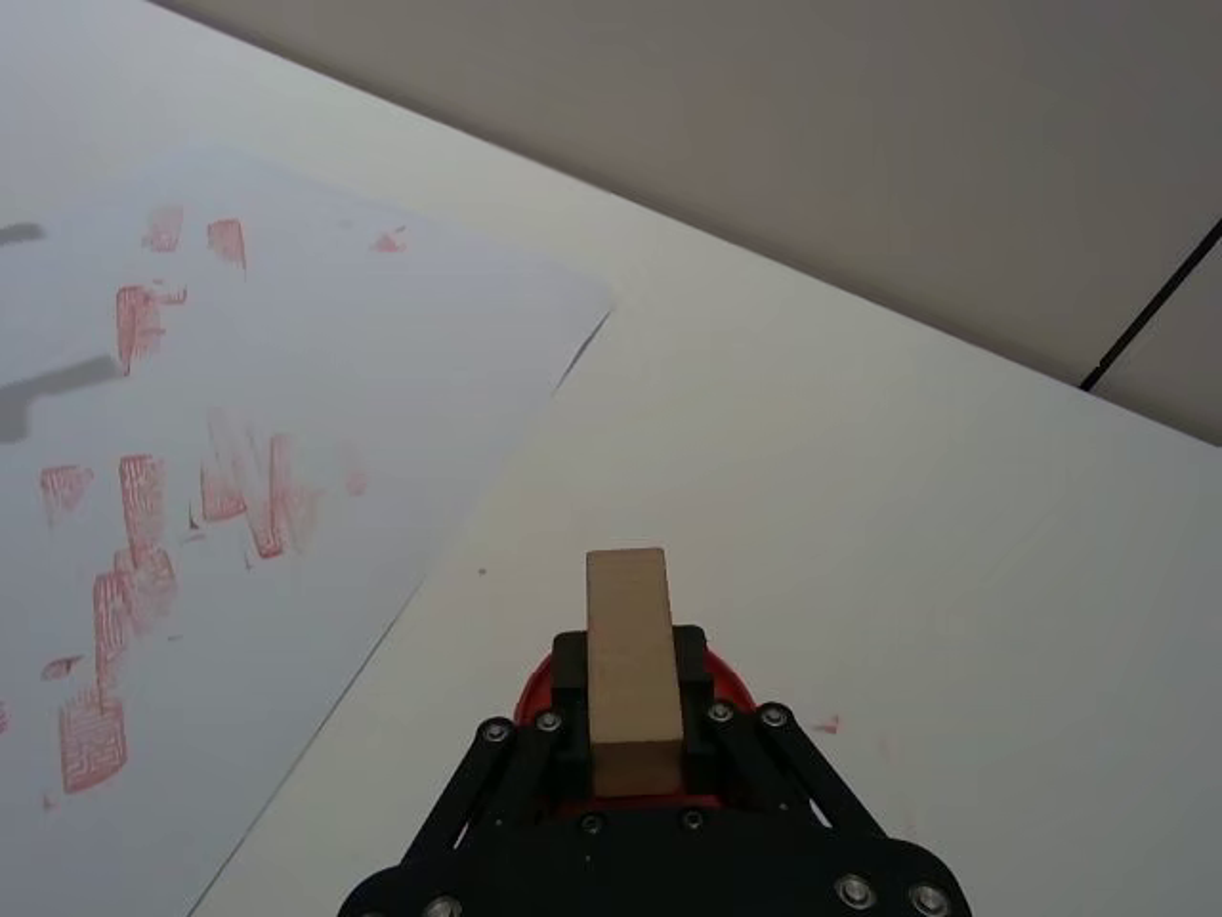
Input: Find the distance between the stamp at 631,660 and the camera. (Unit: mm)
Output: 151 millimetres
Input: need width of the stamp at 631,660
(Unit: mm)
Output: 17 millimetres
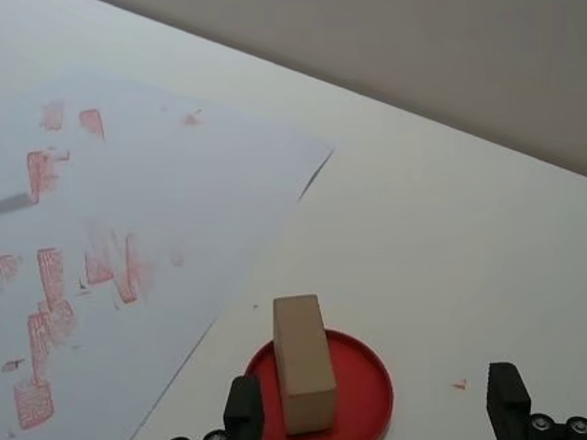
Input: Find the distance between the red dish at 361,402 and the camera. (Unit: mm)
Output: 236 millimetres
